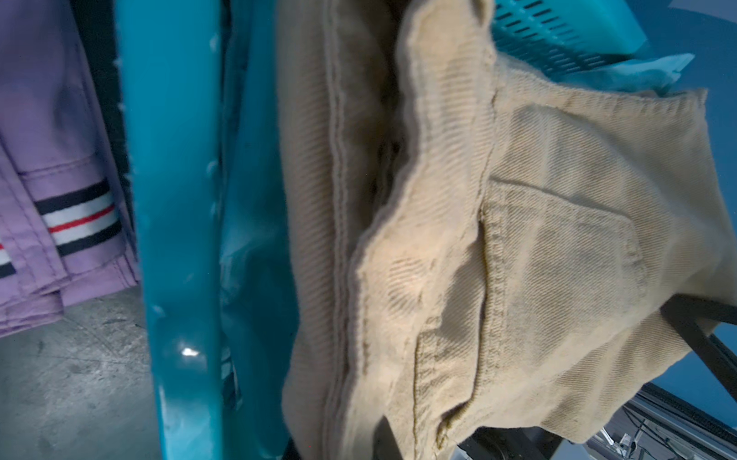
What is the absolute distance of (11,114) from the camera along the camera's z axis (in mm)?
90

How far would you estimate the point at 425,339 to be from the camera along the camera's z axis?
0.126 metres

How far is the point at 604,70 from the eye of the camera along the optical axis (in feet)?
0.664

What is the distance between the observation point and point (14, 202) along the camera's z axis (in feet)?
0.311

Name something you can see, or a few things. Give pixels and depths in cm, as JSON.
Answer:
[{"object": "lilac pants", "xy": [2, 93], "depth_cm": 8.8}]

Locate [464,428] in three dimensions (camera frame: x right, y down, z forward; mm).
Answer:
(45, 88, 148)

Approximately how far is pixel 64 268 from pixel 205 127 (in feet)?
0.321

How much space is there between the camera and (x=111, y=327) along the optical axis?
15.3cm

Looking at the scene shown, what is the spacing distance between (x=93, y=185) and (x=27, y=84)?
34mm

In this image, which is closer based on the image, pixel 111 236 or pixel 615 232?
pixel 111 236

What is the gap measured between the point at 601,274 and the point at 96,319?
265 millimetres

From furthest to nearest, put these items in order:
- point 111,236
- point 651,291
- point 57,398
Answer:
point 651,291 → point 57,398 → point 111,236

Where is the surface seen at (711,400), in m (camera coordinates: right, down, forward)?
(0.528, 0.246, 0.502)

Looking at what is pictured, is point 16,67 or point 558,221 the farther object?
point 558,221

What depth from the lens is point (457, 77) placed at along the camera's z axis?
6.1 cm

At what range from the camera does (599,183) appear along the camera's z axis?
170mm

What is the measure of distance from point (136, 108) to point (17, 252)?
9.3cm

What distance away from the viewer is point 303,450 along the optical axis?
64 millimetres
